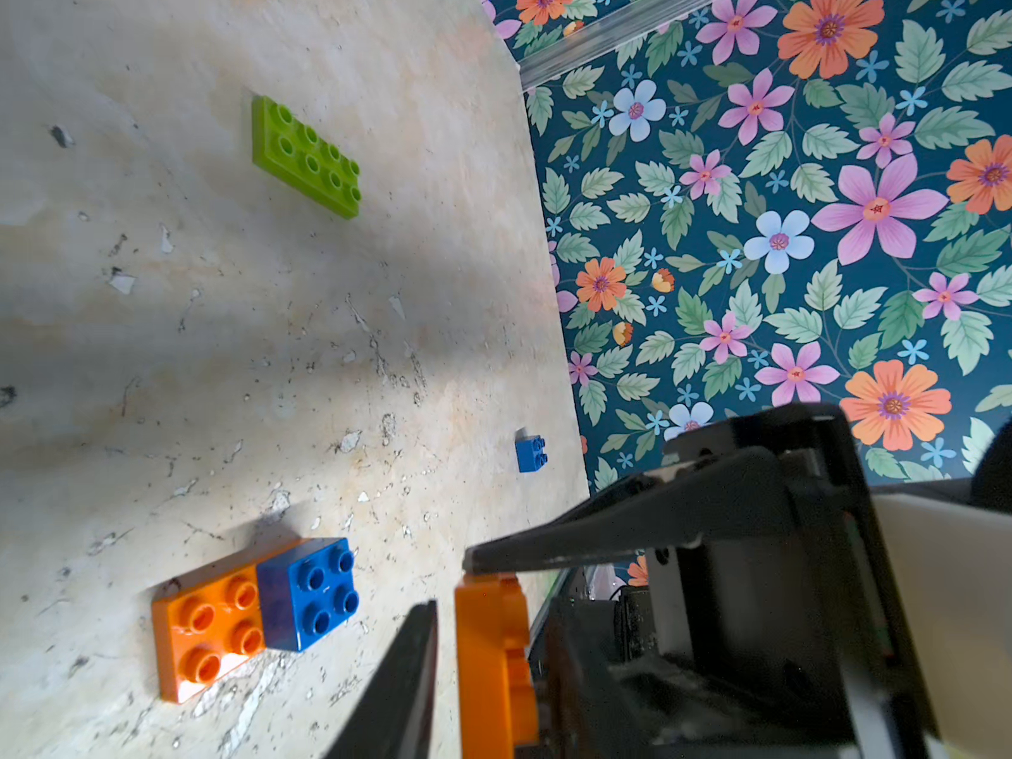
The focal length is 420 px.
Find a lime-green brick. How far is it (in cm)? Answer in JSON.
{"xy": [305, 154], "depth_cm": 22.9}
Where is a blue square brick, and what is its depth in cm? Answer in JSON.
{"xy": [305, 592], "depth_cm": 16.6}
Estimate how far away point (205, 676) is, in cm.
14.7
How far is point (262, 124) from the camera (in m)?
0.21
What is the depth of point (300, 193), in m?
0.23
